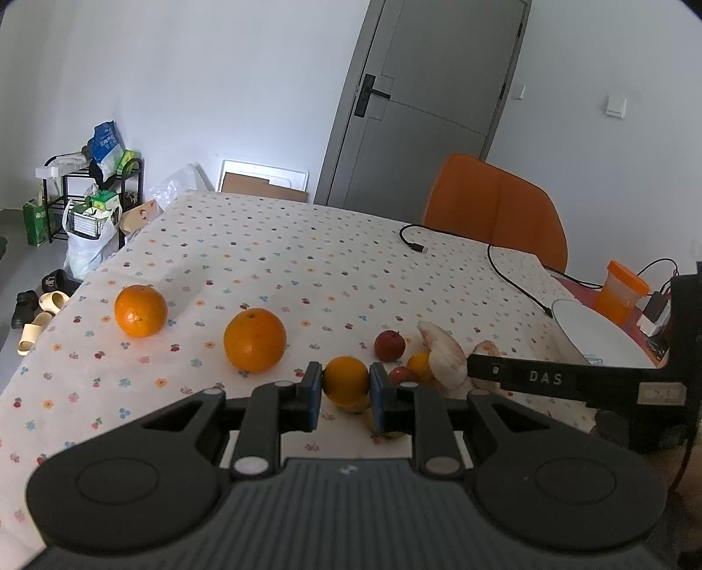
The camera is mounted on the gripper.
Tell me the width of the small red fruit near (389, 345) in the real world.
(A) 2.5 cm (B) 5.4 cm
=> (A)
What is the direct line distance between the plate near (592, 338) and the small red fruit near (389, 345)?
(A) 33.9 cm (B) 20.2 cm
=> (A)
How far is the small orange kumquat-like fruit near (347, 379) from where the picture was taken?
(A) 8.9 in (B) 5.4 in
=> (B)
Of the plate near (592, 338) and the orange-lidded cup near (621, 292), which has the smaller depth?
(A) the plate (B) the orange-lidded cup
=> (A)
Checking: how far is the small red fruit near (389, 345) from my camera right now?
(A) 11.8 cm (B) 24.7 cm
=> (B)
